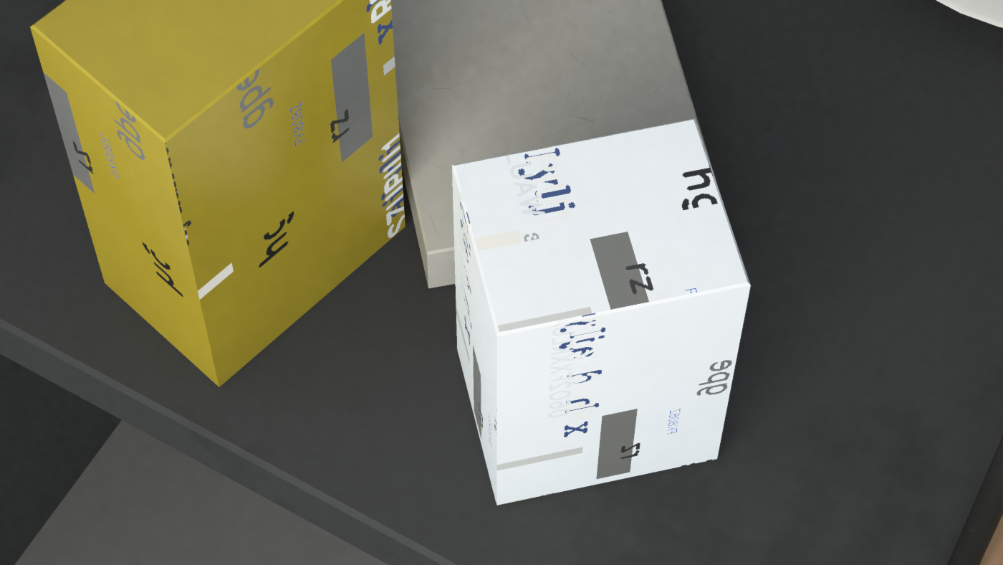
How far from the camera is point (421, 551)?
0.78m

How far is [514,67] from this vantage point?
2.771 feet

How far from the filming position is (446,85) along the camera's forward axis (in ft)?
2.76

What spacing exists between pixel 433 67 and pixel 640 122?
0.262ft

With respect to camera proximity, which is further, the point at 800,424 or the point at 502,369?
the point at 800,424

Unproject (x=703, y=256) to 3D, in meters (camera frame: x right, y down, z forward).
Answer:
(0.061, -0.008, 0.692)

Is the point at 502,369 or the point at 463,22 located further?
the point at 463,22

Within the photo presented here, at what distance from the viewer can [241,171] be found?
0.72 metres

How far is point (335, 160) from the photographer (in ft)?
2.50

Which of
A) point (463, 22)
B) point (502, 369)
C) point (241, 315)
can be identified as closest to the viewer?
point (502, 369)

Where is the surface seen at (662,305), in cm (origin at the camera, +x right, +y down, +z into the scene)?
(4.8, 0.7, 68.6)

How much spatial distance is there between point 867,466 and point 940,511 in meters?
0.03

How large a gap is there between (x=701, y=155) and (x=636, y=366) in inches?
2.71

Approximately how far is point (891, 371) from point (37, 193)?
319 millimetres

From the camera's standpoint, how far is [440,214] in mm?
812

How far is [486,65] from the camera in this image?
0.84 m

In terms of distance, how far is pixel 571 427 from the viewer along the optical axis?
743mm

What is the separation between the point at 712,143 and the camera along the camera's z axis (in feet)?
2.81

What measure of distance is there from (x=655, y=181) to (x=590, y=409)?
80 millimetres

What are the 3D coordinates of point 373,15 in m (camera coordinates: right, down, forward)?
(-0.040, -0.084, 0.719)

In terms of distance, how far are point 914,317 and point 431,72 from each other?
0.649 ft

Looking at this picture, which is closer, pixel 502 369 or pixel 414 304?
pixel 502 369

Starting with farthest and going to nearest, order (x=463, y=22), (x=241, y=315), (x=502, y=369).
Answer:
1. (x=463, y=22)
2. (x=241, y=315)
3. (x=502, y=369)
